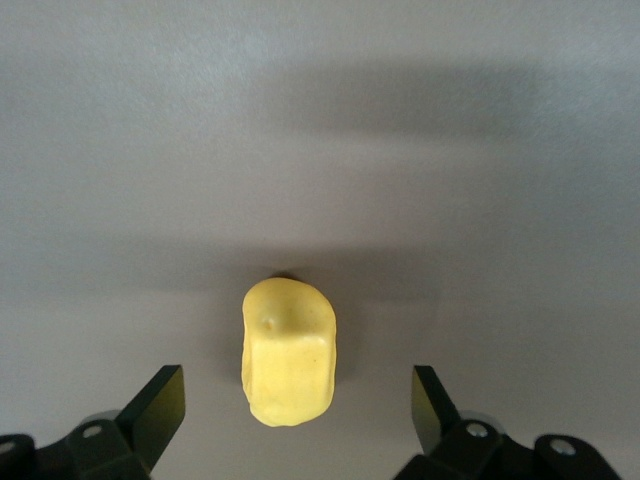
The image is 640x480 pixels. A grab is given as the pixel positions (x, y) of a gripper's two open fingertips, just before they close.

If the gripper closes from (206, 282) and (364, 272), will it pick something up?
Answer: No

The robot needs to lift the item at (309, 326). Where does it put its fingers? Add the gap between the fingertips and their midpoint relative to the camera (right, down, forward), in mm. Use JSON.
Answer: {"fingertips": [[229, 338], [355, 341]], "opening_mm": 70, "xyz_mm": [-17, 53, 216]}

